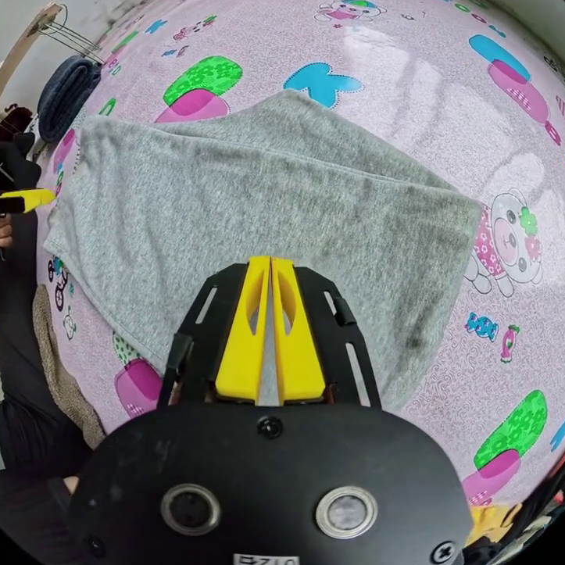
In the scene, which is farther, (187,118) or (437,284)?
(187,118)

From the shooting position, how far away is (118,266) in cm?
32.0

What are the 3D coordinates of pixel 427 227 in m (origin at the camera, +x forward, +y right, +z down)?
(0.228, 0.176, -0.062)

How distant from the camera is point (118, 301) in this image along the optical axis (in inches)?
12.47

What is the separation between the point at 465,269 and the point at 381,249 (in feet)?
0.373

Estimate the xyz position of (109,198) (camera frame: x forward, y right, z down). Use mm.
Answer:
(330, -345, -158)

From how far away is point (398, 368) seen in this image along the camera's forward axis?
0.791 feet

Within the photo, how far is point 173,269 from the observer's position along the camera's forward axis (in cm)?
30.3

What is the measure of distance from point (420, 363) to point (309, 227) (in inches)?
8.73

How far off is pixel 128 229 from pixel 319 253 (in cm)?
32.5

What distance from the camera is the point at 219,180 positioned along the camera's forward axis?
28.8 centimetres

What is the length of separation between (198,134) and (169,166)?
0.076m

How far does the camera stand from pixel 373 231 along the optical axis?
0.249 metres

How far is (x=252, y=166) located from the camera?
273 mm

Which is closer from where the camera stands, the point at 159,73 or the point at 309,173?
the point at 309,173

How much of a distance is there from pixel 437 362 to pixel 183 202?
43.6 centimetres

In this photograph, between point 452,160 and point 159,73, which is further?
point 159,73

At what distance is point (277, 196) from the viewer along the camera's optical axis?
274 mm

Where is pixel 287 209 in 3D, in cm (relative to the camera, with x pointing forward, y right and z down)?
(27.3, 0.7, -9.4)

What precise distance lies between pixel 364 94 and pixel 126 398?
763 mm

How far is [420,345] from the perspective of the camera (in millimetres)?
234
